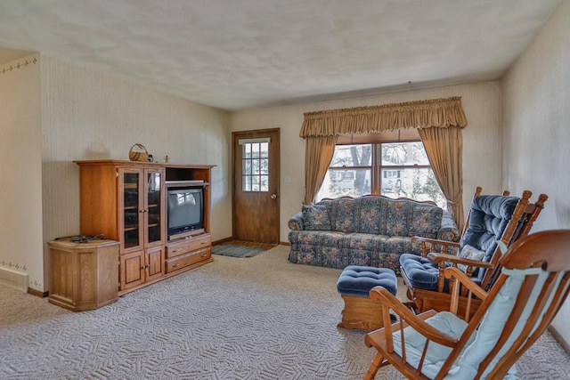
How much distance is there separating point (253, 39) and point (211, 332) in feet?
8.67

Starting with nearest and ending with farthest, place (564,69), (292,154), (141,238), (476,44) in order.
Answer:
(564,69) < (476,44) < (141,238) < (292,154)

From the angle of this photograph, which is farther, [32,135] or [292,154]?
[292,154]

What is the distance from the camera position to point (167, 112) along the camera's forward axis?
181 inches

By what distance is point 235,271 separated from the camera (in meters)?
4.06

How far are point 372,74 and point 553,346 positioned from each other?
126 inches

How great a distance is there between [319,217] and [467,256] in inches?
93.1

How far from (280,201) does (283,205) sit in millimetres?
85

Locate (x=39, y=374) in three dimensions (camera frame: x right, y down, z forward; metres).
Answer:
(-1.62, 1.22, 1.97)

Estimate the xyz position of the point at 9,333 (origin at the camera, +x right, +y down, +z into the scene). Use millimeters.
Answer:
(-2295, 1194, 2475)

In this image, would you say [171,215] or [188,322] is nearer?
[188,322]

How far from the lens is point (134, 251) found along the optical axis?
3.41m

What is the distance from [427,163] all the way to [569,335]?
280 centimetres

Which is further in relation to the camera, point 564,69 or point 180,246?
point 180,246

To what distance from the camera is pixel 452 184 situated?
4.25 metres

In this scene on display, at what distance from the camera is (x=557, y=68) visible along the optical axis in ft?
7.58

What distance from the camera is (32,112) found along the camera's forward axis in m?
3.19

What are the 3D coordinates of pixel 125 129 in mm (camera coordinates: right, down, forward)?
(-2128, -806, 3957)

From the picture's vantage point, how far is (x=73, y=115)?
3385 mm

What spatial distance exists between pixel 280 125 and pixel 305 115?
0.53 meters

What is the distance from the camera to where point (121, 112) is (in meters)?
3.91

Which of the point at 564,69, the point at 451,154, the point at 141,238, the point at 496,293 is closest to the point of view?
the point at 496,293

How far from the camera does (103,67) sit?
136 inches
